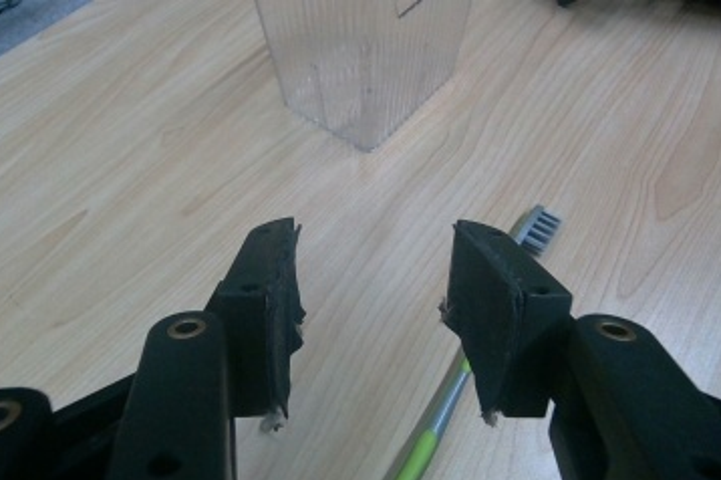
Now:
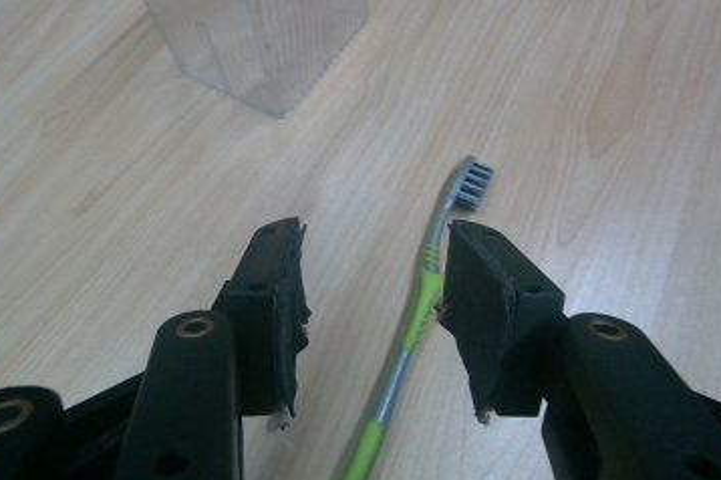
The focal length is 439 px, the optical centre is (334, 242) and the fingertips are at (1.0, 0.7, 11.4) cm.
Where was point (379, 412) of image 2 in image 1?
[435, 424]
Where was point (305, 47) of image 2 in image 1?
[395, 93]
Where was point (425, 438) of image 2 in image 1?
[475, 456]
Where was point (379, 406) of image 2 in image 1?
[435, 418]
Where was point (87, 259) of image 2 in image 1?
[188, 254]
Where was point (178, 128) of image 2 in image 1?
[276, 151]
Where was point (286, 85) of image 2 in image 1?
[375, 124]
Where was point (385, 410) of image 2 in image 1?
[440, 423]
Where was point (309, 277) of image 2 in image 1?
[378, 297]
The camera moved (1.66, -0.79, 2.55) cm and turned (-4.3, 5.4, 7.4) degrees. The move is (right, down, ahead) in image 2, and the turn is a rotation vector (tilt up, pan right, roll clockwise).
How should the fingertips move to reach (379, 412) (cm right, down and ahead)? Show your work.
In image 1: (435, 424)
Lens distortion: small
With the camera's turn undone = (435, 424) rotated by (4.3, -5.4, -7.4) degrees = (410, 372)
Parallax in y = 372 - 412 = -40 px
Pixels from centre = 372 - 242 = 130 px
Depth = (focal length × move down - pixels from centre × move ahead) / parallax = (439 × (-0.79) - 130 × 2.55) / (-40) = (-346.81 - 331.5) / (-40) = -678.31 / (-40) = 17.0 cm
Right of the camera = (x - centre x) × depth / focal length = (379 - 334) × 17.0 / 439 = 1.7 cm
Down from the camera = (y - centre y) × depth / focal length = (412 - 242) × 17.0 / 439 = 6.6 cm
From the fingertips = (right, down, depth) - fingertips = (1.7, 6.6, 17.0) - (1.0, 0.7, 11.4) = (0.7, 5.9, 5.6) cm
Between the fingers? no
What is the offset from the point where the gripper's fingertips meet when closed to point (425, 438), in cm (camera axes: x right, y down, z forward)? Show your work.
In image 1: (475, 456)
Lens distortion: small
With the camera's turn undone = (475, 456) rotated by (4.3, -5.4, -7.4) degrees = (450, 396)
Parallax in y = 396 - 438 = -42 px
Pixels from centre = 396 - 242 = 154 px
Depth = (focal length × move down - pixels from centre × move ahead) / parallax = (439 × (-0.79) - 154 × 2.55) / (-42) = (-346.81 - 392.7) / (-42) = -739.51 / (-42) = 17.6 cm
Right of the camera = (x - centre x) × depth / focal length = (425 - 334) × 17.6 / 439 = 3.6 cm
Down from the camera = (y - centre y) × depth / focal length = (438 - 242) × 17.6 / 439 = 7.9 cm
From the fingertips = (right, down, depth) - fingertips = (3.6, 7.9, 17.6) - (1.0, 0.7, 11.4) = (2.6, 7.2, 6.2) cm
Between the fingers? no
